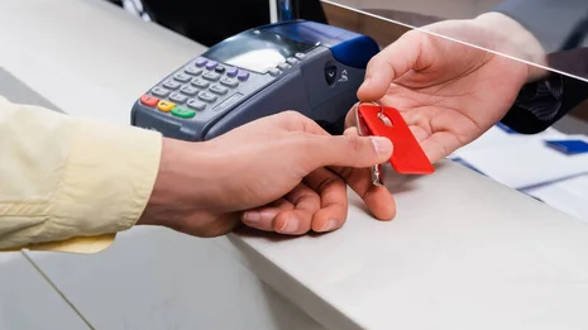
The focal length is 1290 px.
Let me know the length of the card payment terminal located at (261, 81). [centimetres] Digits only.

20.1

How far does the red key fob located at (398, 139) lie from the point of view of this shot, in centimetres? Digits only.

97.5

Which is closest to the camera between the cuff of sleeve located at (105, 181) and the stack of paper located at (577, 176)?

cuff of sleeve

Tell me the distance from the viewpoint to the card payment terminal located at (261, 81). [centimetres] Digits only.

100.0

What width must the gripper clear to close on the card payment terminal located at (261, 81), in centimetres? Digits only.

6.8

